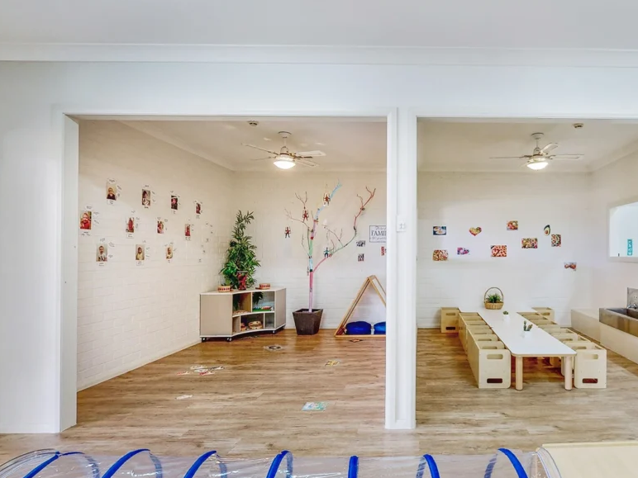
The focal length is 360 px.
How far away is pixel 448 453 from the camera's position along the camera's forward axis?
2100 millimetres

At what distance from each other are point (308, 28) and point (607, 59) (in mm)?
2104

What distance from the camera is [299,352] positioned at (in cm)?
451

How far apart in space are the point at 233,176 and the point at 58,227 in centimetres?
353

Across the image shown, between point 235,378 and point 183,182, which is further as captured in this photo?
point 183,182

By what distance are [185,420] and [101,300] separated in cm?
171

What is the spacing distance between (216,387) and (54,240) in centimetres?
177

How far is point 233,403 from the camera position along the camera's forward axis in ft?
9.96

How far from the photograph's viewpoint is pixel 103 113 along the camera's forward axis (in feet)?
9.24

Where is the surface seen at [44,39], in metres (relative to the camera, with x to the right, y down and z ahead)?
(-1.86, -1.36, 2.73)

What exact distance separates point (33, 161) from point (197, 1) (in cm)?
165

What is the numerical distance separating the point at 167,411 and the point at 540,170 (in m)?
6.03

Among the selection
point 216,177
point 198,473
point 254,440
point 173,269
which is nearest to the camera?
point 198,473

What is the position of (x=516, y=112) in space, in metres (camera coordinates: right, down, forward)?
(1.43, -0.91, 2.52)

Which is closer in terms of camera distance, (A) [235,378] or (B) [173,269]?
(A) [235,378]

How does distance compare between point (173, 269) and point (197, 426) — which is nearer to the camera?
point (197, 426)

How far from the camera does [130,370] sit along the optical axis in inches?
159

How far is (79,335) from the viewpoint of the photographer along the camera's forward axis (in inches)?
139

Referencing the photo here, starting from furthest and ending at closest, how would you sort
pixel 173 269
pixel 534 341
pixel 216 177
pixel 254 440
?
1. pixel 216 177
2. pixel 173 269
3. pixel 534 341
4. pixel 254 440

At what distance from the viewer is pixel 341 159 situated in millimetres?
5365

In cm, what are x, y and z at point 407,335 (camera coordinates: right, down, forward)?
(63, 69, 250)

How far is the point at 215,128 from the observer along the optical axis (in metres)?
4.23

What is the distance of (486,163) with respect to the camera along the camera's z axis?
17.9ft
